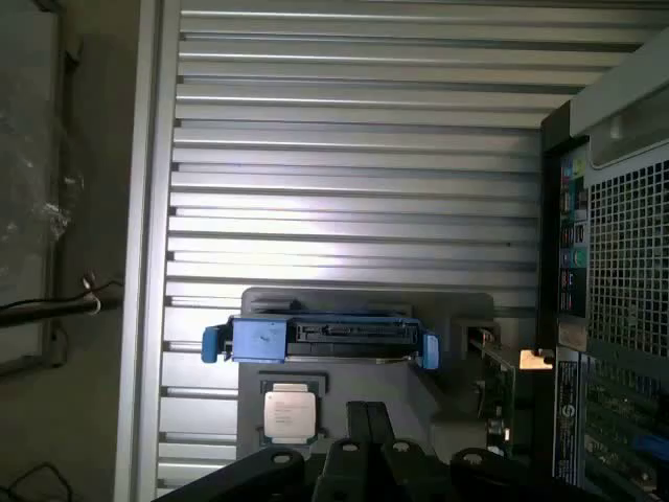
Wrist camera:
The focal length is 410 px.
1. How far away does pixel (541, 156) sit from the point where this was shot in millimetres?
~347mm
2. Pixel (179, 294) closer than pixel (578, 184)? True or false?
false
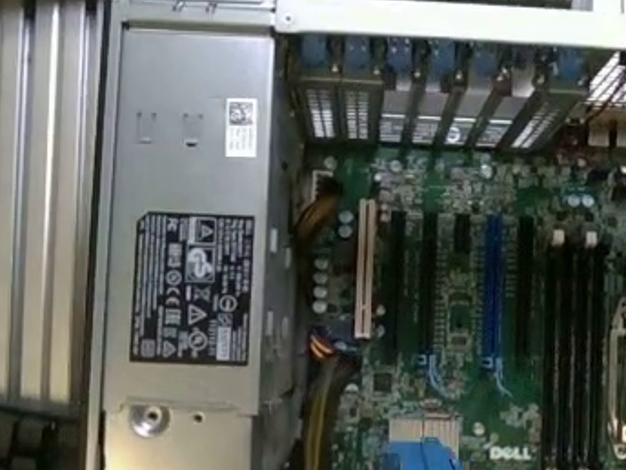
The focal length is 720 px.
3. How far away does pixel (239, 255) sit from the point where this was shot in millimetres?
~315mm
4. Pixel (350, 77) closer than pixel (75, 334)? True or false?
true
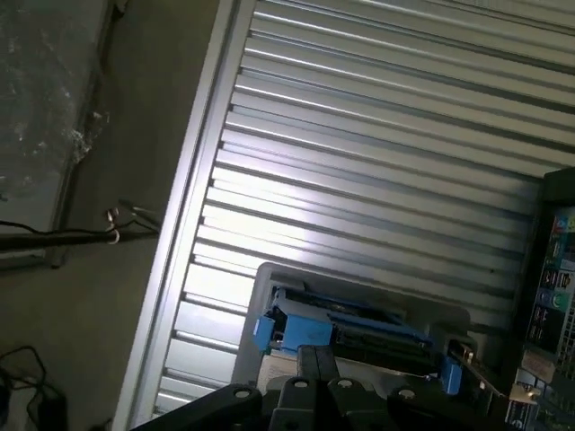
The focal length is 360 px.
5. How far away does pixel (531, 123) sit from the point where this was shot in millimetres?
~355mm
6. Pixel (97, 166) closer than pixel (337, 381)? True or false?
false
